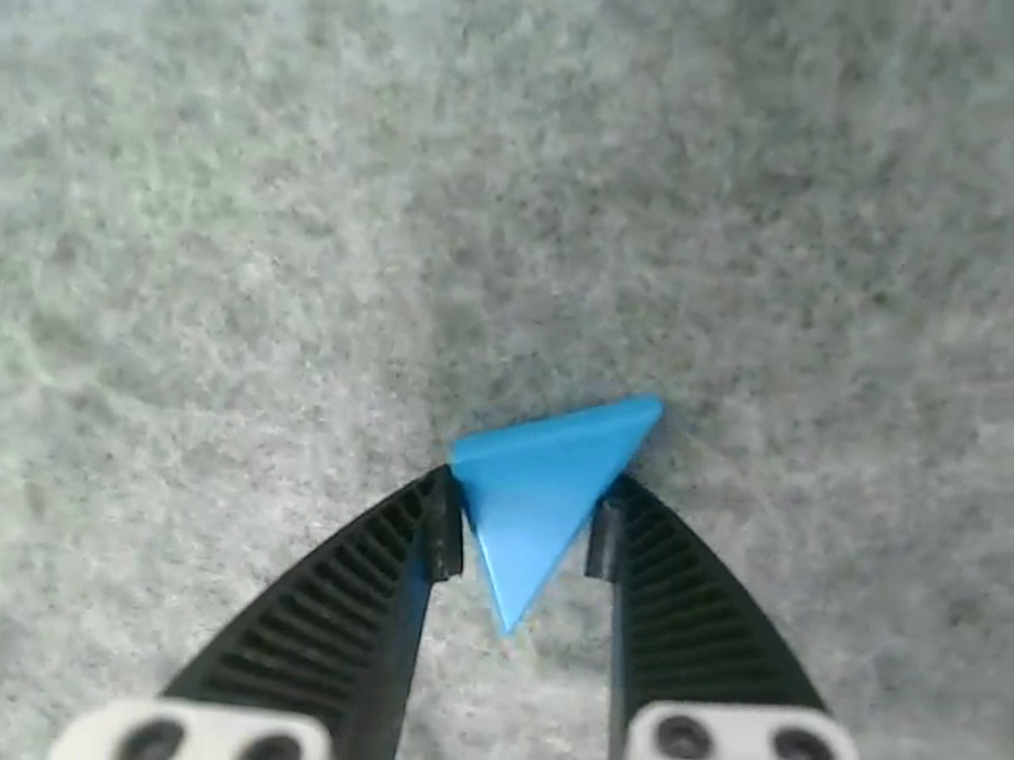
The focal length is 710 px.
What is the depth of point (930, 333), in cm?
10.8
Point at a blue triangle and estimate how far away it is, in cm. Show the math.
Position in the image: (547, 466)
Opposite edges: (468, 437), (588, 519)
Size in pixels = sqrt((588 - 468)^2 + (519 - 437)^2) = 145 px
Physical size: about 2.4 cm
Distance from the camera = focal length * physical size / size in pixels = 710 * 2.4 / 145 = 11.8 cm
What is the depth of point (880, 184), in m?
0.102
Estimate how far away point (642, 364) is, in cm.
11.3
